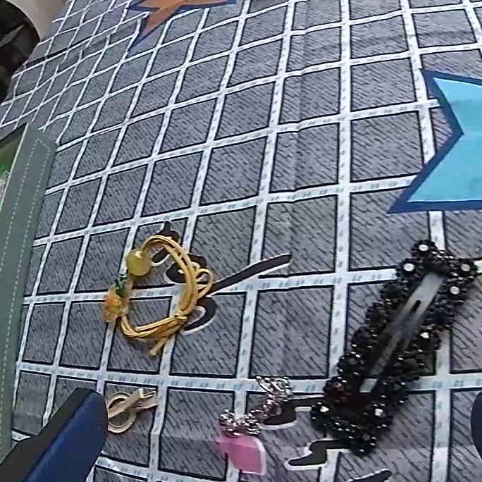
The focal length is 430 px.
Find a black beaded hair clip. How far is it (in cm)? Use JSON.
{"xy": [414, 308], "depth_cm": 15.0}
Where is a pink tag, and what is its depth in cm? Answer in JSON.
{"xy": [246, 451], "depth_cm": 15.7}
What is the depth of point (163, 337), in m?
0.192
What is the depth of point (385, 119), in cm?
19.8
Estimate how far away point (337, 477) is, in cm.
14.1
